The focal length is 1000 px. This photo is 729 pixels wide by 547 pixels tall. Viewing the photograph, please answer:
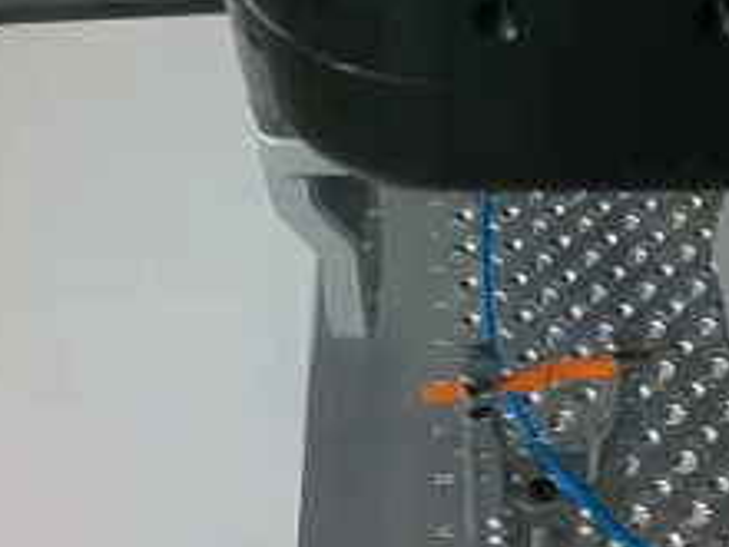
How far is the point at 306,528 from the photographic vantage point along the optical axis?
33.9 centimetres

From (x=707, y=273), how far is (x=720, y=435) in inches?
3.16

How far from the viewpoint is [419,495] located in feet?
1.123

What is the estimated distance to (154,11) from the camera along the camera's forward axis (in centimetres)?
65.4

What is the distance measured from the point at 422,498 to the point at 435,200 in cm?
14.8

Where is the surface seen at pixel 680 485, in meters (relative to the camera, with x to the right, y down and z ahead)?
(0.107, 0.072, 0.332)

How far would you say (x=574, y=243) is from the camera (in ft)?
1.361

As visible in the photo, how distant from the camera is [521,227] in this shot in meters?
0.425

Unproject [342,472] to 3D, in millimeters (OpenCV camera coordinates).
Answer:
(-7, 69, 352)

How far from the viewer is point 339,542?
0.334m

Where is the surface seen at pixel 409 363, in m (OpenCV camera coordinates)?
(0.017, 0.034, 0.382)

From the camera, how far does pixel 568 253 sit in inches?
16.23

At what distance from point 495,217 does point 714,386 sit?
12.2 cm

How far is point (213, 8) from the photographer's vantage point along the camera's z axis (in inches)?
25.52

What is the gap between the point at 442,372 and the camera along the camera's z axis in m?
0.376
